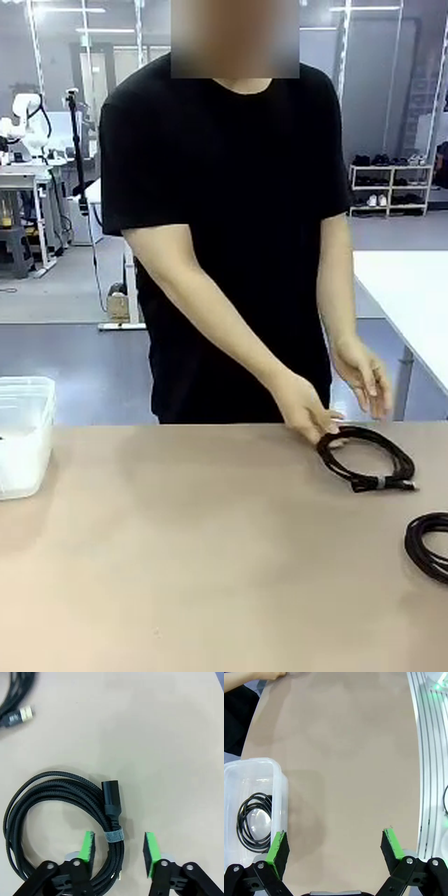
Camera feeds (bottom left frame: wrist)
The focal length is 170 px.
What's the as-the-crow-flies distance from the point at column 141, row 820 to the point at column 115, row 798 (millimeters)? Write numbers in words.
Forty-four millimetres.

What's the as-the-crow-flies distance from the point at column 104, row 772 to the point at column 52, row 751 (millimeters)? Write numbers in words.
Fifty-seven millimetres.

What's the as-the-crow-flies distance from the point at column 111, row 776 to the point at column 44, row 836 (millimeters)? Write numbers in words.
Ninety-nine millimetres.

